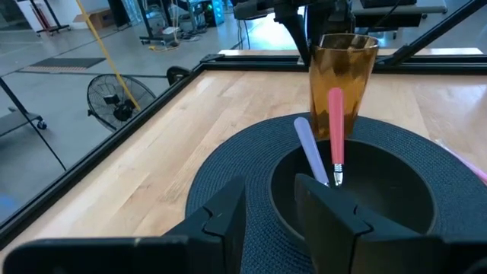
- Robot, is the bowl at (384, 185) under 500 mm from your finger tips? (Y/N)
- Y.
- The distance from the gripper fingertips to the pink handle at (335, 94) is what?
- 229 mm.
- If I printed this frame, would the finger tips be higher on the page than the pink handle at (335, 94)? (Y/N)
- N.
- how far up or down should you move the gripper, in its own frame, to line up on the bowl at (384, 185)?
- Down: 85 mm.
